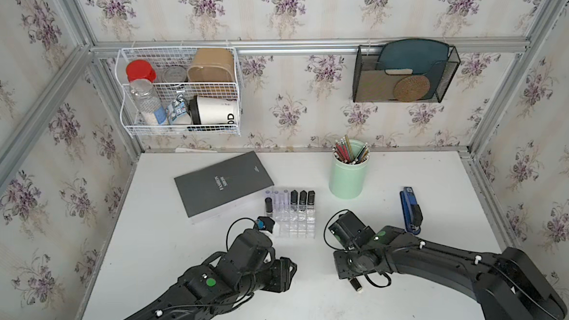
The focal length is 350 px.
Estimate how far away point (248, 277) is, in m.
0.640
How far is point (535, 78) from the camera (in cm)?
98.4
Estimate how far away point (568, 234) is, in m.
0.879
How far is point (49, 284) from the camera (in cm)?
82.9
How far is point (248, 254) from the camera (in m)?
0.591
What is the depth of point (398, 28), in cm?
96.5
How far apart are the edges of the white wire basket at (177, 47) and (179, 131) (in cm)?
22.5
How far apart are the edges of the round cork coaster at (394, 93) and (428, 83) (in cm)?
9.6
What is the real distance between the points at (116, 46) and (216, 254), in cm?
68.0
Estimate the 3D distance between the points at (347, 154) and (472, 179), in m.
0.446
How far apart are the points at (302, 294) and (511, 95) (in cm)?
85.9
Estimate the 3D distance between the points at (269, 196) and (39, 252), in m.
0.553
